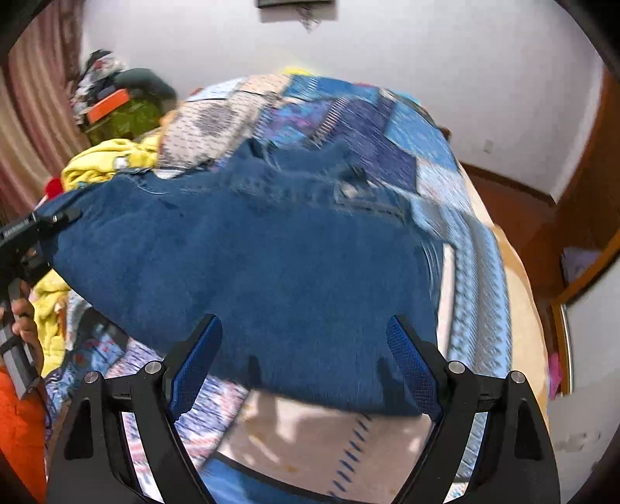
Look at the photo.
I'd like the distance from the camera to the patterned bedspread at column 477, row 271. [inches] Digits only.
9.4

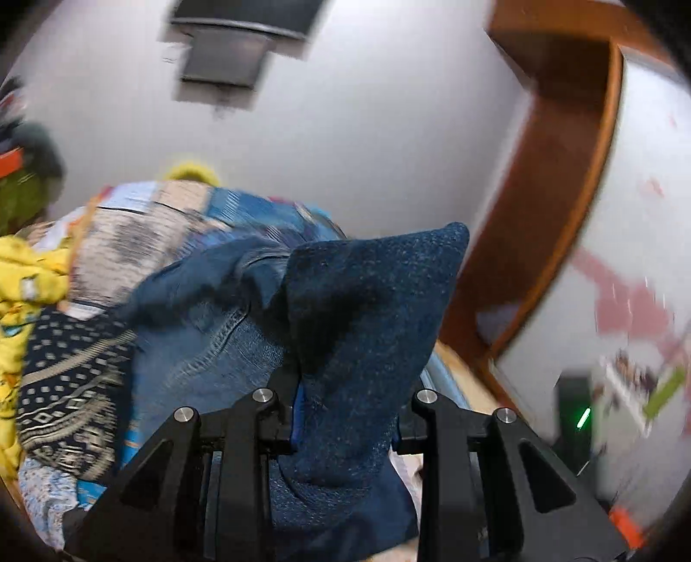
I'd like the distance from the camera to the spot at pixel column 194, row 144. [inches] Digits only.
40.1

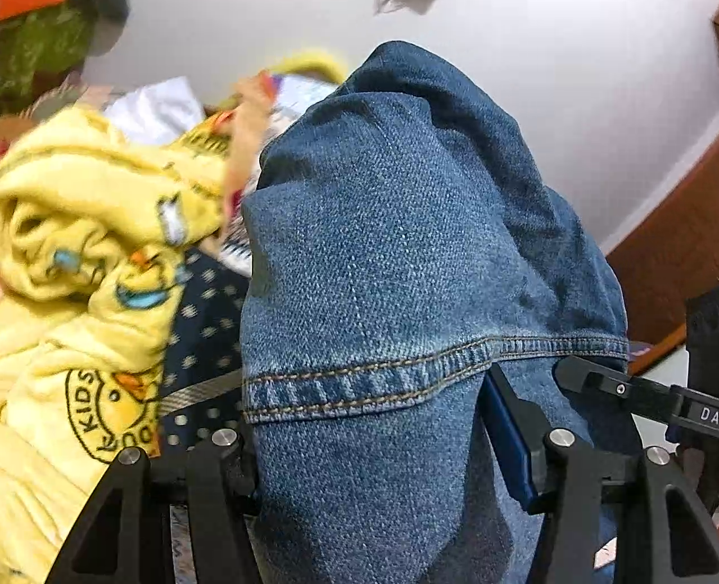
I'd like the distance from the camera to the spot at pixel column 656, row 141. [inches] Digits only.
51.0

